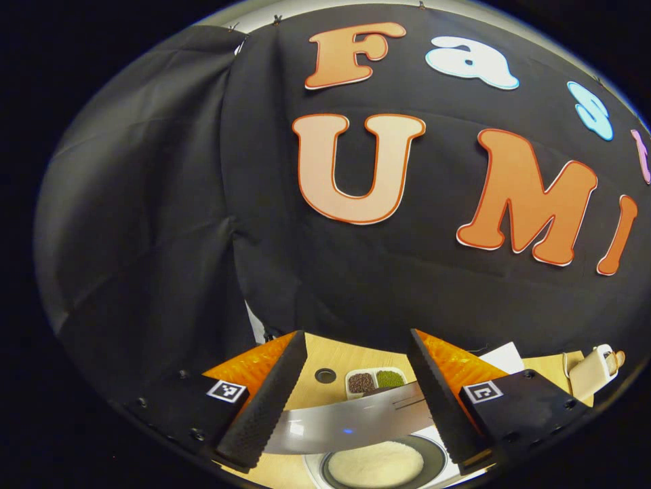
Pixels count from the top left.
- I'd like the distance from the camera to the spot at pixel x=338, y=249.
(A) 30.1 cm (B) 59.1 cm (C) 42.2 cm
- (B) 59.1 cm
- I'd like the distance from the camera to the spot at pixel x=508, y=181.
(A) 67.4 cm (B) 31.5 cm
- (B) 31.5 cm
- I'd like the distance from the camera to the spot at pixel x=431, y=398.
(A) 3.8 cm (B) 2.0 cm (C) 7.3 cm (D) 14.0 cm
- (C) 7.3 cm
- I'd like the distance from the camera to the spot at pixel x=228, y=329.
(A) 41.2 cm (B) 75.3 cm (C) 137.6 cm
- (B) 75.3 cm
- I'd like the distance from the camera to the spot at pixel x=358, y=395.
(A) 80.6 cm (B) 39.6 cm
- (B) 39.6 cm
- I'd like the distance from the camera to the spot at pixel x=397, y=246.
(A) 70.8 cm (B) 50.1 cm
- (B) 50.1 cm
